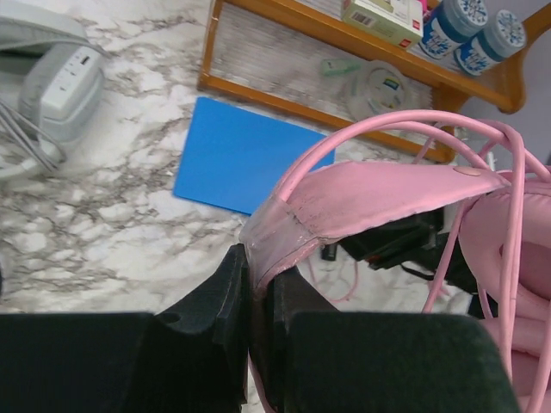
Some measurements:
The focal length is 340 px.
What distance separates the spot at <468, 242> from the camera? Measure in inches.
Around 7.7 inches.
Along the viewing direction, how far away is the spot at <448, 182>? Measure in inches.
I'd say 5.2 inches.
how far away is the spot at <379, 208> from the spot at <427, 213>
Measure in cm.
That's roughly 21.0 centimeters.
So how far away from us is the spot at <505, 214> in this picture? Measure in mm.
Around 168 millimeters.
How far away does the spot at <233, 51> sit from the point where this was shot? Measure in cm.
53.9 centimeters or so.
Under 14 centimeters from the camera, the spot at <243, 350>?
yes
